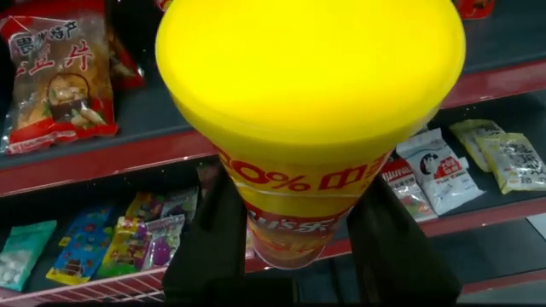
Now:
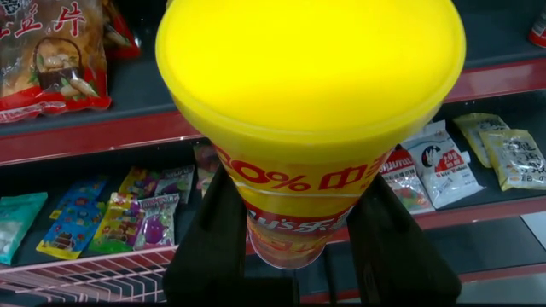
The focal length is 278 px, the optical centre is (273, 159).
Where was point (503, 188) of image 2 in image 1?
[504, 192]
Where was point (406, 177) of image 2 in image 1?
[406, 186]
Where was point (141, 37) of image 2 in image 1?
[143, 67]
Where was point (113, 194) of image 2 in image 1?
[121, 219]
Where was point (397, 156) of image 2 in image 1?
[395, 166]
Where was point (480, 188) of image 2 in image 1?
[481, 192]
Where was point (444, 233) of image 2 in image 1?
[452, 241]
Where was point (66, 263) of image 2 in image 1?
[76, 287]
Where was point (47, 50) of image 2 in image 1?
[59, 85]
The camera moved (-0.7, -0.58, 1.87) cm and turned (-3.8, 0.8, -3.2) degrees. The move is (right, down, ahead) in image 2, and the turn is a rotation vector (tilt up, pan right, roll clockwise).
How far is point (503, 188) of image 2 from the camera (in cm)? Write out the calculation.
Same point in image 1: (504, 192)
Lens distortion: small
Corrected for the turn = (504, 192) rotated by (3.8, -0.8, 3.2) degrees = (494, 186)
Parallax in x = 494 - 503 = -9 px, too small to triangulate
Estimated depth ≈ 68.7 cm
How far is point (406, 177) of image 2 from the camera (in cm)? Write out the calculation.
Same point in image 1: (406, 186)
Lens distortion: small
Corrected for the turn = (406, 186) rotated by (3.8, -0.8, 3.2) degrees = (399, 175)
Parallax in x = 399 - 406 = -7 px, too small to triangulate
Estimated depth ≈ 69.2 cm
